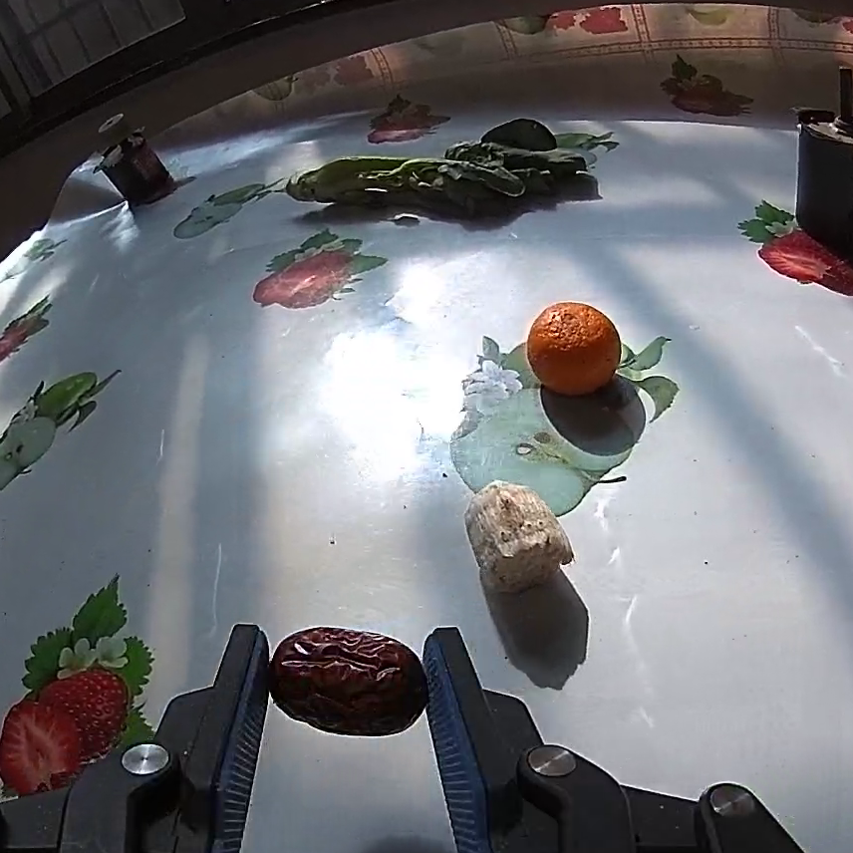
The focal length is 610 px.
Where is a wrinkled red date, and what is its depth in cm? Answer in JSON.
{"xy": [335, 679], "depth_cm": 11.2}
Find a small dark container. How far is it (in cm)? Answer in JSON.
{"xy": [130, 161], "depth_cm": 54.8}
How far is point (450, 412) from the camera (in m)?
0.212
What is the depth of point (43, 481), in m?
0.268
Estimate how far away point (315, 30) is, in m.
0.949
